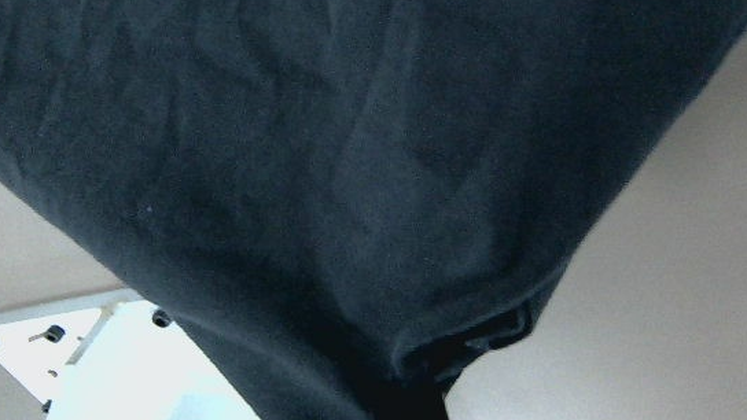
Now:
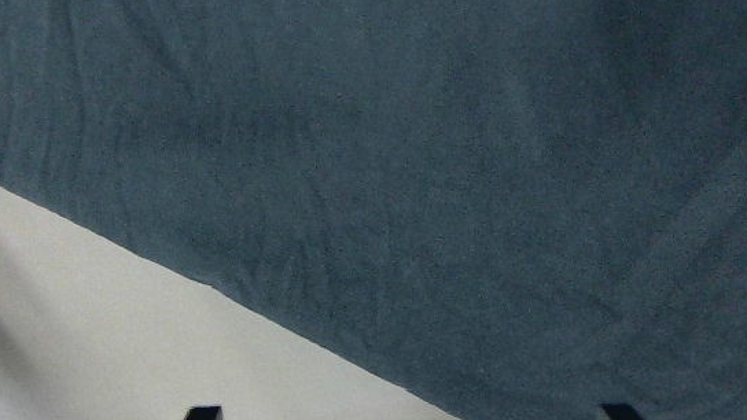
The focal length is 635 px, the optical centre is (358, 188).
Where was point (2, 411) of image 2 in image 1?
out of view
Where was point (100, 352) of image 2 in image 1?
out of view
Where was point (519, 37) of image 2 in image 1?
out of view
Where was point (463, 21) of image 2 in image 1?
out of view
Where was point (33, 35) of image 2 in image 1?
out of view
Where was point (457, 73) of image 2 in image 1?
out of view
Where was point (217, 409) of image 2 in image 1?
on the gripper
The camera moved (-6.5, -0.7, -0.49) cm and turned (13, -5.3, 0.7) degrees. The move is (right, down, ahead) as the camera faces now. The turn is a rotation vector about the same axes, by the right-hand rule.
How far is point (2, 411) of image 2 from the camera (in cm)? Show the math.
Match in image 1: out of view, so can't triangulate
Depth by eye: about 35.4 cm
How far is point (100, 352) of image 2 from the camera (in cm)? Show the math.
Match in image 1: out of view, so can't triangulate
Depth by eye: about 31.4 cm
